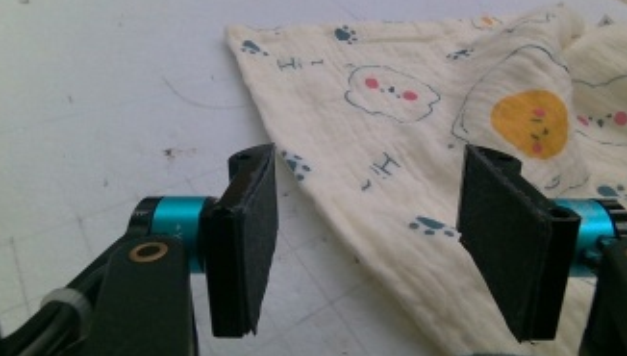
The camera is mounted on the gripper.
Which is nearer to the camera, would you say: the spot at <431, 253> or the spot at <72, 72>?

the spot at <431, 253>

how far away is the spot at <149, 237> from the camera in this shot
(Unit: inches)

2.8 in

Depth to the spot at <281, 330>, please. (Unit: inches)

5.3 in

Camera distance of the spot at <170, 139>, in inches?

7.2 in

